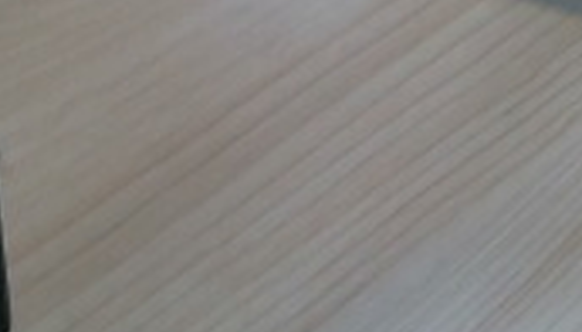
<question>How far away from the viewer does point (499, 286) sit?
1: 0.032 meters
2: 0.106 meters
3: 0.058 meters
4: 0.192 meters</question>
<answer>4</answer>
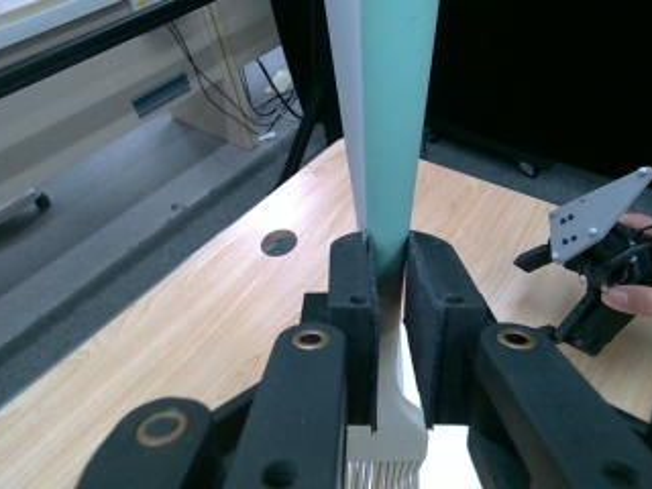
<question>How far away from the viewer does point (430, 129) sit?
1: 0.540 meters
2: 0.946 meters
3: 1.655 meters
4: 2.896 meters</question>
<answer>3</answer>
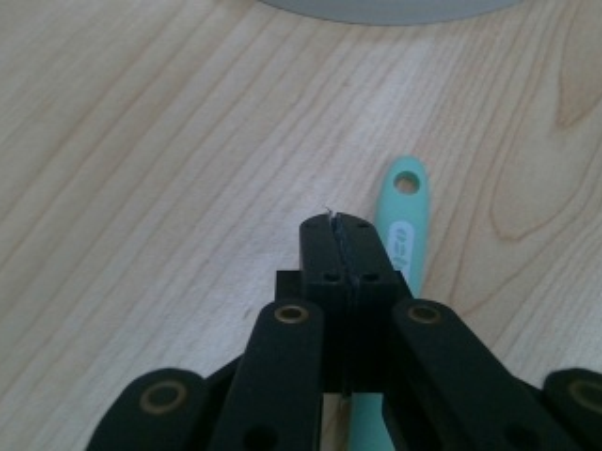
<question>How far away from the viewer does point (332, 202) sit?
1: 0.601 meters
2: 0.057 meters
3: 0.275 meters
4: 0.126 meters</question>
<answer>4</answer>
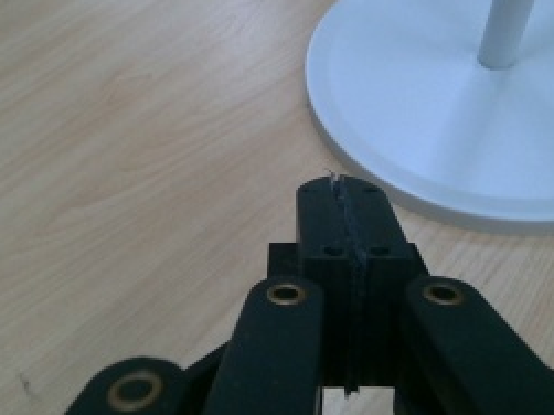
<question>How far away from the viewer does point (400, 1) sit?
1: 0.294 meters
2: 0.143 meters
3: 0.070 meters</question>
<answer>1</answer>
